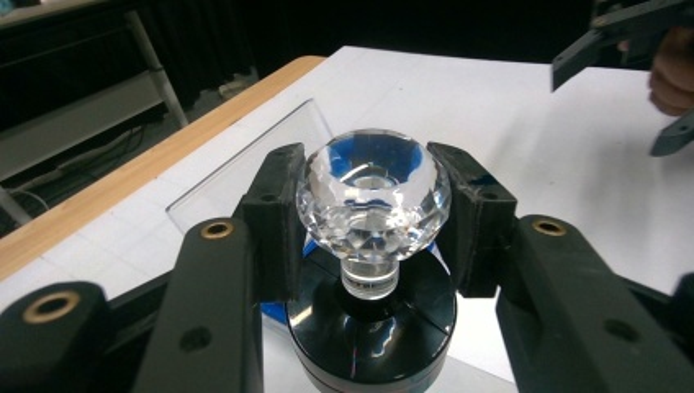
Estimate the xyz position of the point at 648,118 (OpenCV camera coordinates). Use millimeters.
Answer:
(311, -81, 363)

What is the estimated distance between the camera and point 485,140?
36.6cm

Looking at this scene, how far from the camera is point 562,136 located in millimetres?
356

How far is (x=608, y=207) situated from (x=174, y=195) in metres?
0.386

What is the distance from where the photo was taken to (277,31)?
1348 millimetres

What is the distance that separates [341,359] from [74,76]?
1755 mm

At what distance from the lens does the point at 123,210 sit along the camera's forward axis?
344mm

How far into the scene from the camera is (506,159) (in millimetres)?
339

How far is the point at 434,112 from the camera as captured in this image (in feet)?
1.386

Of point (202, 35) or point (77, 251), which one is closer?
point (77, 251)

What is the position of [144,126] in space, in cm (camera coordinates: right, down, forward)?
(-105.3, -36.4, 183.4)

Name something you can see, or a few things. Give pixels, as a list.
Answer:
- stamp [374, 203]

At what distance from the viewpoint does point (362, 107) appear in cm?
45.3

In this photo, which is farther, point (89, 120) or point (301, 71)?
point (89, 120)

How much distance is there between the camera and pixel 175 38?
6.404 feet

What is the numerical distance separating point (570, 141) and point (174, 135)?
480 mm

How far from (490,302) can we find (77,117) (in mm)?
1730

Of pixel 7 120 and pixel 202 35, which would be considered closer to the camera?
pixel 7 120
